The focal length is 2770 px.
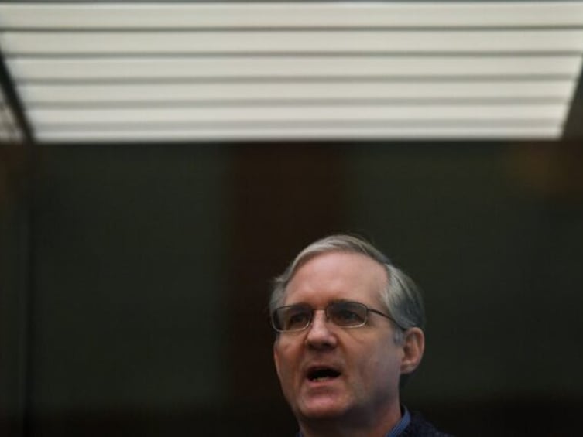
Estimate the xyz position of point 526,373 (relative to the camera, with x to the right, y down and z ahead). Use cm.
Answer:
(128, 84, 1509)

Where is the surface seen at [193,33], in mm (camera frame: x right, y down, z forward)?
(-473, -897, 13408)

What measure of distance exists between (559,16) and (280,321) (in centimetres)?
758

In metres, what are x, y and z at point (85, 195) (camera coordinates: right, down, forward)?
(-1.14, -0.13, 15.37)

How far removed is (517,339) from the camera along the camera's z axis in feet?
49.4

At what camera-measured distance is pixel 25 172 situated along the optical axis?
1500 cm

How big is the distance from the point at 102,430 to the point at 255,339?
100 cm

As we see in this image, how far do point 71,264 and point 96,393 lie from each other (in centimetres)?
77

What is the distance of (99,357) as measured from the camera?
15.2 m

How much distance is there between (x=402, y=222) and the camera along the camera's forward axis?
50.4 feet

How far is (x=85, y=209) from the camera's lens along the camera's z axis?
50.4 feet

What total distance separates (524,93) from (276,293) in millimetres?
8468

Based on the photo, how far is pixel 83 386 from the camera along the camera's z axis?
49.7 ft

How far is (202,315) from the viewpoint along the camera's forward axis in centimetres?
1535

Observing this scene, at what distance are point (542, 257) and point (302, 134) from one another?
60.7 inches

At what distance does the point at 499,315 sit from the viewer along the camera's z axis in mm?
15191

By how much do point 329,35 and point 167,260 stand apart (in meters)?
2.46

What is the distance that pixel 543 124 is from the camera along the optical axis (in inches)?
574
